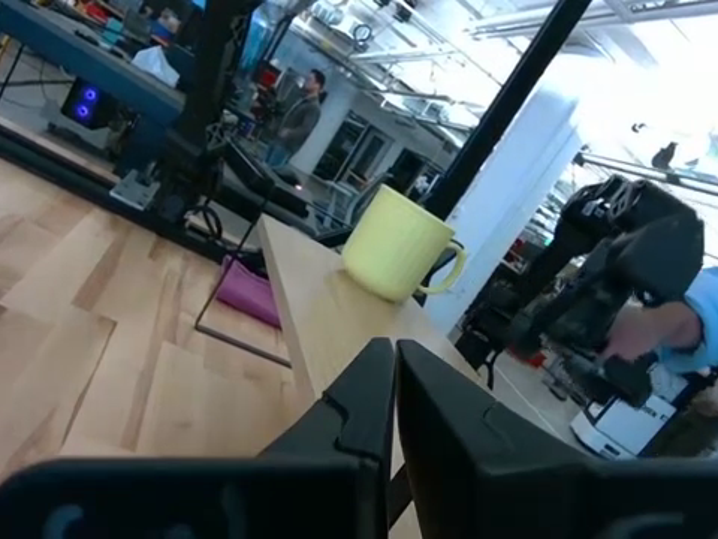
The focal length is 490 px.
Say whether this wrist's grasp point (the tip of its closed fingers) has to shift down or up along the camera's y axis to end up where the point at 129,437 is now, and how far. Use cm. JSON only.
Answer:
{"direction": "down", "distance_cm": 9.7}

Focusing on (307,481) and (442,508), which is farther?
(442,508)

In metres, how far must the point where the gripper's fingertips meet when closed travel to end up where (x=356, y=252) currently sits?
0.359

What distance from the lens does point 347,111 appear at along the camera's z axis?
4.233 metres

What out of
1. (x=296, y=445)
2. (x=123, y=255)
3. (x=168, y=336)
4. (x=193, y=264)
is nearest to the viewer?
(x=296, y=445)

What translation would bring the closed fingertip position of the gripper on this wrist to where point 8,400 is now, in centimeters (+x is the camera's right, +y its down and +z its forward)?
(-23.1, 6.3, 19.0)

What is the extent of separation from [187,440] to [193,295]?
0.257 m

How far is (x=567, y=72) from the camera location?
11.962ft

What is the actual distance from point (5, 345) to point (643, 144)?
15.647ft

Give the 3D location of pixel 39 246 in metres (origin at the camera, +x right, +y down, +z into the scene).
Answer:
(-0.326, -0.024, 0.485)

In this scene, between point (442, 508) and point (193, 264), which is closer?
point (442, 508)

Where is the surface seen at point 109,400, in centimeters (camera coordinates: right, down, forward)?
(-18.5, 9.7, 35.3)

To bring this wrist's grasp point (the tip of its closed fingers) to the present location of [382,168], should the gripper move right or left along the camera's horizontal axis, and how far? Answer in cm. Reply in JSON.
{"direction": "right", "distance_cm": 19.1}

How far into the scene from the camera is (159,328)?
1.571 feet

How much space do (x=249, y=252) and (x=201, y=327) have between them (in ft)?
0.784

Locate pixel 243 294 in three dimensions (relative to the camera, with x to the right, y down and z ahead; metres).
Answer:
(-0.154, 0.033, 0.639)

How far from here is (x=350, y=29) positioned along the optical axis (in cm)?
437.8

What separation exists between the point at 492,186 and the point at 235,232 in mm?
3128

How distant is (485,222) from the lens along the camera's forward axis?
3.647m

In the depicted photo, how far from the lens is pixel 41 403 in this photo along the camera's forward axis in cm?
31.3

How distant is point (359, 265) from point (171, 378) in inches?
7.78

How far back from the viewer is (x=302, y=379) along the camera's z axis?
0.785ft

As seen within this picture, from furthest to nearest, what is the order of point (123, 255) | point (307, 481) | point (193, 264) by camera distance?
point (193, 264)
point (123, 255)
point (307, 481)

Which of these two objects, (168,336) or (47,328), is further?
(168,336)

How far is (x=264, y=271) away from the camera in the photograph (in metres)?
0.732

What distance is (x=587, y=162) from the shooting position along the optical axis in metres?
4.290

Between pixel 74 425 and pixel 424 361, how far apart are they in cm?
31.2
